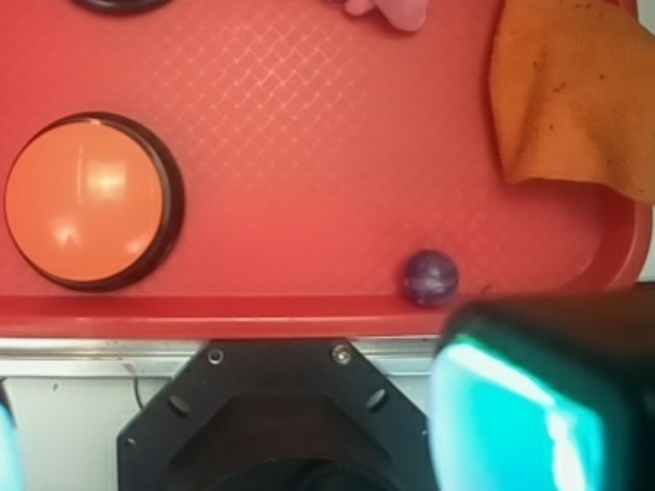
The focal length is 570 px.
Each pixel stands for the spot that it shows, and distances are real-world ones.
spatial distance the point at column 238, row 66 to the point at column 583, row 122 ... 17.3 cm
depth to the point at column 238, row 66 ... 27.9 cm
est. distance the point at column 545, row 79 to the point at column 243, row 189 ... 16.0 cm
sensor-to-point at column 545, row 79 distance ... 29.1 cm
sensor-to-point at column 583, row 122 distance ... 29.1 cm
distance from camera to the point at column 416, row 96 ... 29.7 cm
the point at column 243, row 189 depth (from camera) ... 28.2 cm
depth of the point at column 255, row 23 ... 28.0 cm
